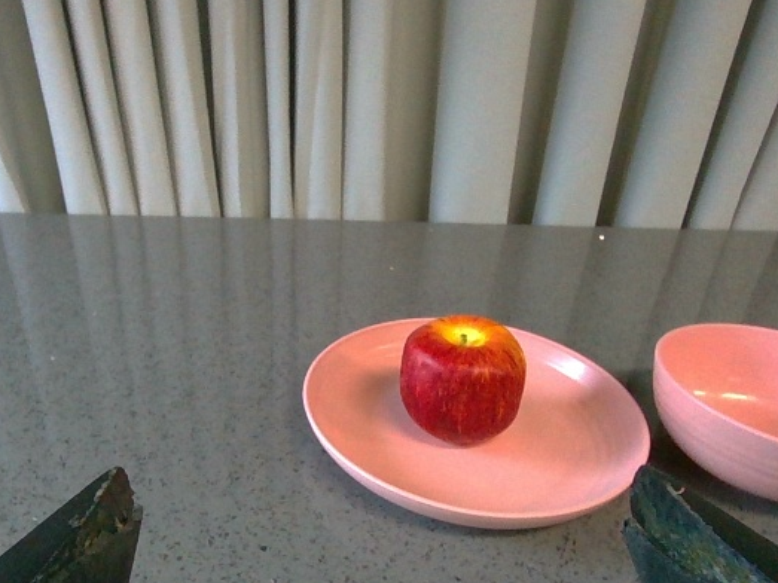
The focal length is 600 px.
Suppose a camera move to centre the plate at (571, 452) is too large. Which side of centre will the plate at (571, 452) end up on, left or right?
left
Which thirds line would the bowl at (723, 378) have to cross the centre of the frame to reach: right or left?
left
